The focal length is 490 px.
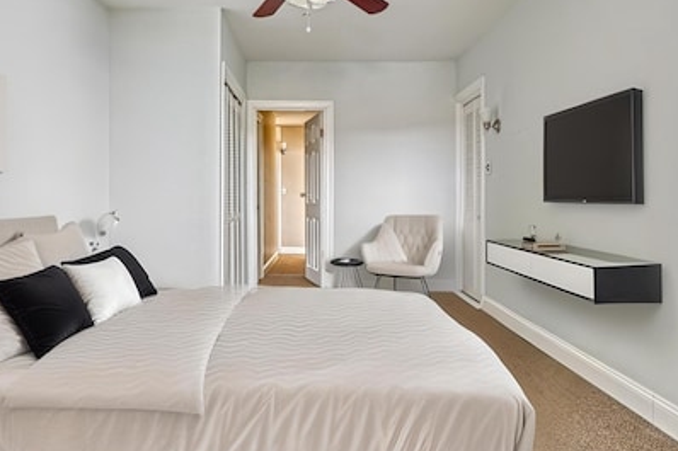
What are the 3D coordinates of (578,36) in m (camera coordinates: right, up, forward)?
(1.42, 1.13, 2.98)

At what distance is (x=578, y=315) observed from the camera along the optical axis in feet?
10.0

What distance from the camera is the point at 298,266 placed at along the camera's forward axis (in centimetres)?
753

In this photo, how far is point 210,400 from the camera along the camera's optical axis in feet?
5.20

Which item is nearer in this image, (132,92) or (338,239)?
(132,92)

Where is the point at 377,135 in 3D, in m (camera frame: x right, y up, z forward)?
(0.41, 1.01, 5.46)

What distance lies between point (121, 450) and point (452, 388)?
1.08m

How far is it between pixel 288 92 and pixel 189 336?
3924mm

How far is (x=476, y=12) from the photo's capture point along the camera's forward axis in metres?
4.00

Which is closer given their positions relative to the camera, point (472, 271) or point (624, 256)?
point (624, 256)

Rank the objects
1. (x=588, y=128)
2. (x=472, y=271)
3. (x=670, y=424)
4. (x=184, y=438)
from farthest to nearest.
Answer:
(x=472, y=271)
(x=588, y=128)
(x=670, y=424)
(x=184, y=438)

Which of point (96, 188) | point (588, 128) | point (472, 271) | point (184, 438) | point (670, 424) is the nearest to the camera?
point (184, 438)

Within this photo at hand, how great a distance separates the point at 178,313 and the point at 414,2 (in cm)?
286

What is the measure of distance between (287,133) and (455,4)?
5696 mm

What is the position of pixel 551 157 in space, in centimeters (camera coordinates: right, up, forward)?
(136, 45, 325)

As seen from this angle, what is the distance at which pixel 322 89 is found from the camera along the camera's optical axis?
5.41 m

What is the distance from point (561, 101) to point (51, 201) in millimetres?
3277

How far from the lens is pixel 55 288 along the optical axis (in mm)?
1986

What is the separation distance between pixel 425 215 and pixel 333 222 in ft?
3.28

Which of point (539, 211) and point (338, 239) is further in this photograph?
point (338, 239)

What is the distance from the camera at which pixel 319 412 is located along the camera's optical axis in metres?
1.57

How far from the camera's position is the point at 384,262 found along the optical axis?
16.8 ft

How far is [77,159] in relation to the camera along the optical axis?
3.28 metres
